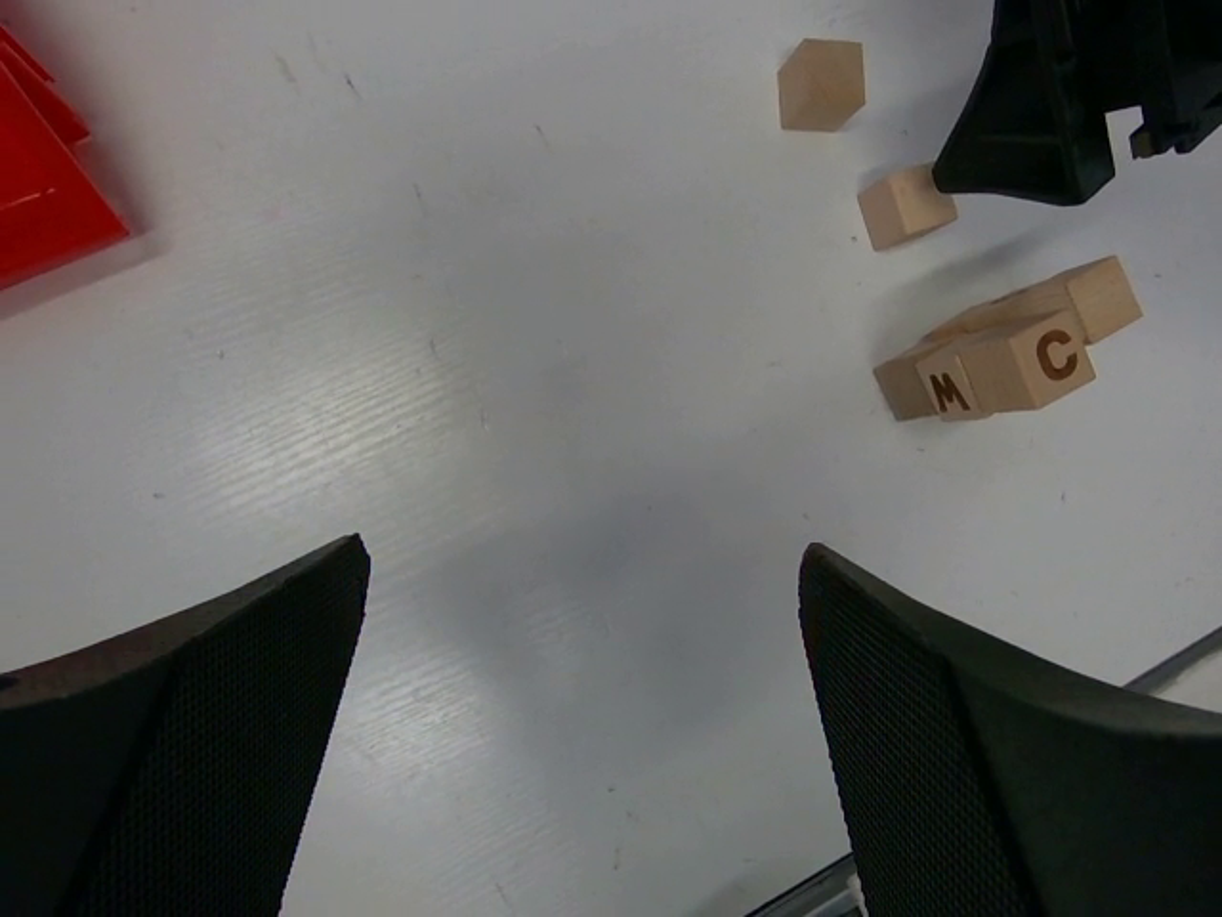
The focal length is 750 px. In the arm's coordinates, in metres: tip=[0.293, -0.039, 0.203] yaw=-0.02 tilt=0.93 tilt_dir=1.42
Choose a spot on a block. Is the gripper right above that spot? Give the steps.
Block: pixel (821, 77)
Going straight down, the gripper lands at: (524, 516)
Error right in the picture: about 0.130 m
Error up in the picture: about 0.204 m
Picture right, in the arm's axes = (cos(yaw), sin(yaw)) = (cos(-0.02), sin(-0.02)) = (1.000, -0.020)
Picture up, in the arm's axes = (-sin(yaw), cos(yaw)) = (0.020, 1.000)
Move = error right * picture right + error up * picture up = 0.130 * (1.000, -0.020) + 0.204 * (0.020, 1.000) = (0.134, 0.201) m
Goal = tip + move = (0.293, -0.039) + (0.134, 0.201) = (0.427, 0.162) m
Length of the move = sqrt(0.134^2 + 0.201^2) = 0.242 m
Lined up (within 0.02 m)? 0.242 >= 0.02, so no
